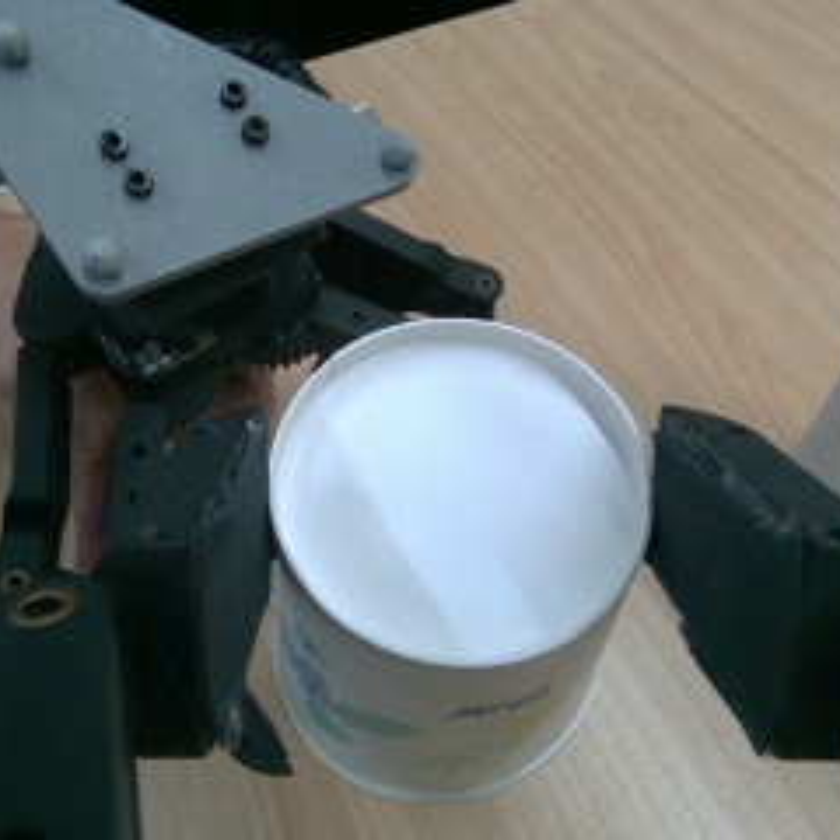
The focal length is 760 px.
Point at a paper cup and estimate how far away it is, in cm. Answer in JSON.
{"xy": [460, 453], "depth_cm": 10.2}
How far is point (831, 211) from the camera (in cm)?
37.3
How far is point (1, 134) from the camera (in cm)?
11.1
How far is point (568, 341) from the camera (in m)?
0.335
